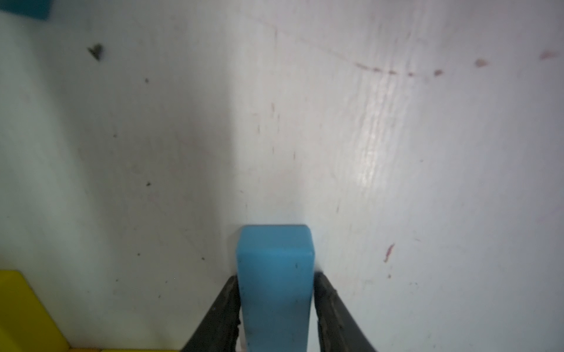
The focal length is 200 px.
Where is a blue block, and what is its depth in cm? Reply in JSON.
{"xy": [275, 250], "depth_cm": 7.1}
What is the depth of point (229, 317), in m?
0.074
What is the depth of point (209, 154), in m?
0.071
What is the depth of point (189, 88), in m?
0.063
